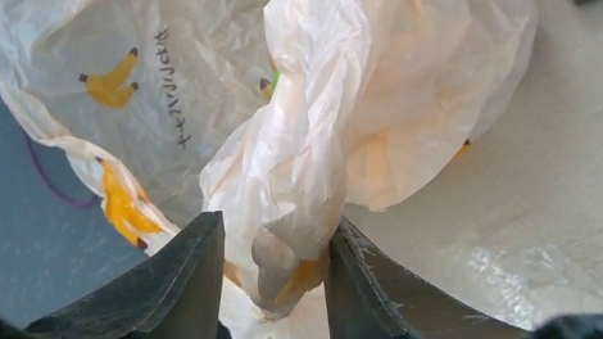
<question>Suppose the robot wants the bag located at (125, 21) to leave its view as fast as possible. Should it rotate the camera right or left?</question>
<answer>Right.</answer>
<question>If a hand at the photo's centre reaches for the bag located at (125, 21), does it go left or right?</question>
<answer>Left.</answer>
